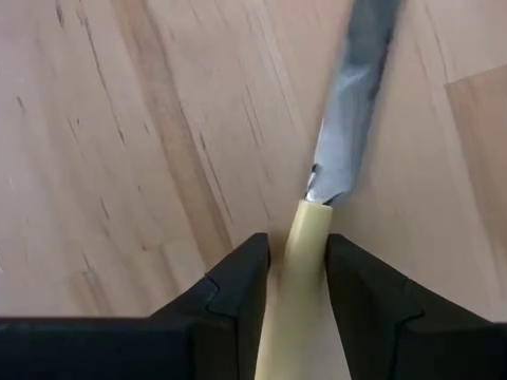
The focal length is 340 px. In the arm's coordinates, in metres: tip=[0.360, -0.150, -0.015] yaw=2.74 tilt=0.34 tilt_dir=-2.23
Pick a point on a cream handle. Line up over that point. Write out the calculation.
Cream handle: pixel (289, 327)
Spot straight below the gripper: (299, 253)
Gap right in the image ~ -0.004 m
Gap up in the image ~ -0.019 m
Image right, in the arm's axes = (cos(yaw), sin(yaw)) = (cos(2.74), sin(2.74)) = (-0.920, 0.391)
Image up, in the arm's axes = (-sin(yaw), cos(yaw)) = (-0.391, -0.920)
Move = gap right * image right + gap up * image up = -0.004 * (-0.920, 0.391) + (-0.019) * (-0.391, -0.920) = (0.011, 0.016) m
Goal = tip + move = (0.360, -0.150) + (0.011, 0.016) = (0.371, -0.134) m
Distance to move = sqrt(0.011**2 + 0.016**2) = 0.019 m
Lined up before the move (within 0.02 m)? 0.019 < 0.02, so yes
